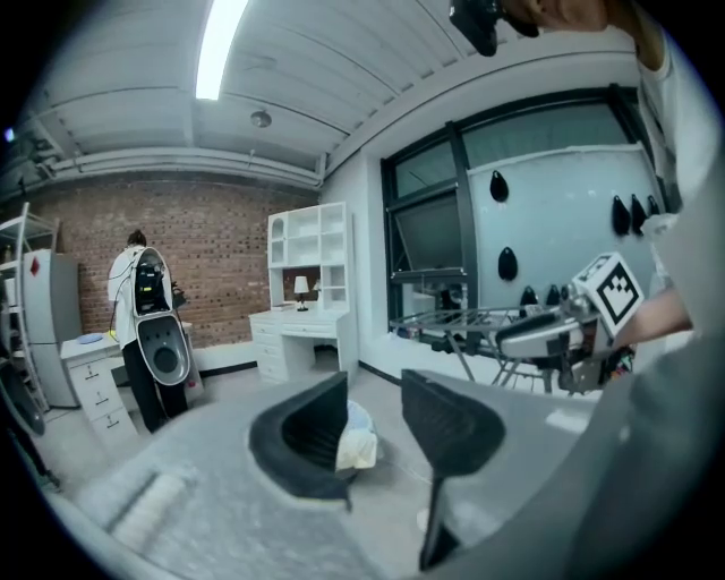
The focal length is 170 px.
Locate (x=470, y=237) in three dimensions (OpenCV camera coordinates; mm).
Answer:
(800, -397, 1232)

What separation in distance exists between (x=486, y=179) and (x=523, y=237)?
58.1 centimetres

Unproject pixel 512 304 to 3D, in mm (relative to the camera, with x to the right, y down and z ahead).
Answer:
(1104, 135, 1108)

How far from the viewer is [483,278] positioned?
4.184 ft

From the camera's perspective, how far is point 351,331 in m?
1.748

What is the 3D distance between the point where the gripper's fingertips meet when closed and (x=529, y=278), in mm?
1483

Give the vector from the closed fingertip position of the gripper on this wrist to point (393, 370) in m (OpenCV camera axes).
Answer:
(0.219, 0.772, 1.462)

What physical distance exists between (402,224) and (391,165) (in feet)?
2.672

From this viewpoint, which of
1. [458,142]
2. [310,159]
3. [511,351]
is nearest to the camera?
[511,351]

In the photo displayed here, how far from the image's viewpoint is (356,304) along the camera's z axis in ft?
6.367

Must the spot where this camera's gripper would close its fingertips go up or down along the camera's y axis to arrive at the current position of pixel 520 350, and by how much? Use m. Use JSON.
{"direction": "down", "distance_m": 0.027}

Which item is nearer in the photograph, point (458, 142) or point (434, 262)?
point (458, 142)

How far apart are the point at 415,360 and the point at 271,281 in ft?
5.851

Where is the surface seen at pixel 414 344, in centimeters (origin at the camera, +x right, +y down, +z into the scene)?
(44.0, 58.8, 165.5)

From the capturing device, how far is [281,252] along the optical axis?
1.861 m

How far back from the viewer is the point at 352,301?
182.3 centimetres

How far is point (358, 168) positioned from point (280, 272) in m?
1.599

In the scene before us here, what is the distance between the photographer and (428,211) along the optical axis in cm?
163.5

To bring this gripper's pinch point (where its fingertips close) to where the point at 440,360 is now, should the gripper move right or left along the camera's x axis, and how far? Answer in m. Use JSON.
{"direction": "right", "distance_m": 0.580}

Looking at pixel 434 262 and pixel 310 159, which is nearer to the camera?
pixel 434 262

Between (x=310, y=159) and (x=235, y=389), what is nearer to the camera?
(x=235, y=389)

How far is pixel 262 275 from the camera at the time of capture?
1.980m

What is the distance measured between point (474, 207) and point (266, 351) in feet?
7.716

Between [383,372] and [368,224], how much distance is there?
155.2 centimetres

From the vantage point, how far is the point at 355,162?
1842mm

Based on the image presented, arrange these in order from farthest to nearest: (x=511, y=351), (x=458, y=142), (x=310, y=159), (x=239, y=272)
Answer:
(x=310, y=159) → (x=239, y=272) → (x=458, y=142) → (x=511, y=351)

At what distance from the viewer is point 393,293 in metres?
1.958
